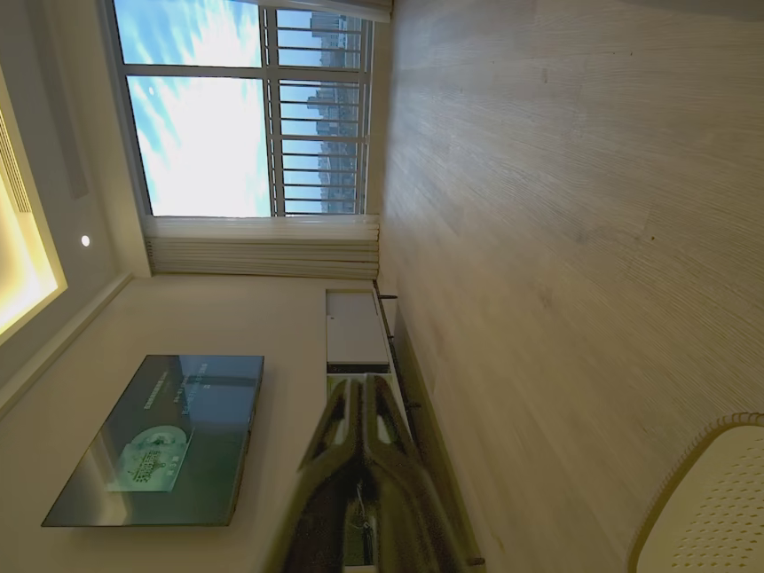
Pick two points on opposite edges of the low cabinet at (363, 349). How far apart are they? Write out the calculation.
Actual span ≈ 33.1 cm
Endpoints: (326, 349), (390, 349)
Apparent span = 390 − 326 = 64 px
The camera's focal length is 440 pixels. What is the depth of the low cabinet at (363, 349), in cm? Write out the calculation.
Distance = focal length × actual span ÷ apparent span = 440 × 33.1 ÷ 64 = 227.6 cm
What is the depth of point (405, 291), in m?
2.699
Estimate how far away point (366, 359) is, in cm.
218.0
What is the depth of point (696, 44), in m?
0.572
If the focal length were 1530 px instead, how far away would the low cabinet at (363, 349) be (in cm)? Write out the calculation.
Distance = focal length × actual span ÷ apparent span = 1530 × 33.1 ÷ 64 = 791.3 cm
